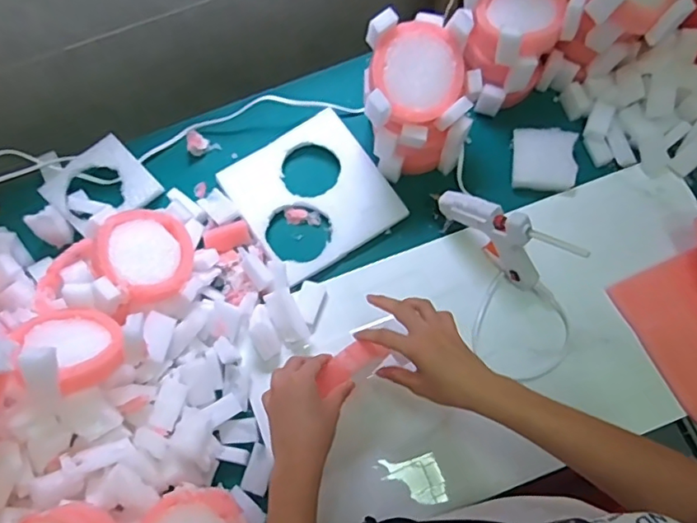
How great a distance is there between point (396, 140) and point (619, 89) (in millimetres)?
306

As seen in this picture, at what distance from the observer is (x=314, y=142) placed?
73.6 cm

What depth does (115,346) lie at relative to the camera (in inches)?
20.25

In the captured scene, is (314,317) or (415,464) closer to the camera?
(415,464)

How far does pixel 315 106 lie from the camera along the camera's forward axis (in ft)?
2.471

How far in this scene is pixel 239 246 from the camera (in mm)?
687

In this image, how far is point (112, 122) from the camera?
0.925m

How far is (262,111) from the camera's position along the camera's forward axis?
0.760m

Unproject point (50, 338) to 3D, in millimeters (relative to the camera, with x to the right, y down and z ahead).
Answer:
(-291, 76, 528)

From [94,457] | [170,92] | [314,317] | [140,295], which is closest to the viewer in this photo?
[94,457]

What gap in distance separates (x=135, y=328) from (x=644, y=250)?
602mm

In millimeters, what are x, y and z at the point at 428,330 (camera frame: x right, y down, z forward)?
(71, 64, 497)

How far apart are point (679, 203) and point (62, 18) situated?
0.806m

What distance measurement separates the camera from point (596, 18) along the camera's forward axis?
2.143ft

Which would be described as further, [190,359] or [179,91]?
[179,91]

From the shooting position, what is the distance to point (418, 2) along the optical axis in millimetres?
928

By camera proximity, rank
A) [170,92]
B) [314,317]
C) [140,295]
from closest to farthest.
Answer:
1. [140,295]
2. [314,317]
3. [170,92]

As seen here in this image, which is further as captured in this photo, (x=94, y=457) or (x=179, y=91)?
(x=179, y=91)

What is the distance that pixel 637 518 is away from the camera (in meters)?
0.336

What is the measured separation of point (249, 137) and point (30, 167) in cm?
27.3

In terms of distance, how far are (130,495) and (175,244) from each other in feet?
0.868

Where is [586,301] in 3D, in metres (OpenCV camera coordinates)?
(0.281, 0.051, 0.661)

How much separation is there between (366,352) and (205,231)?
0.872 ft
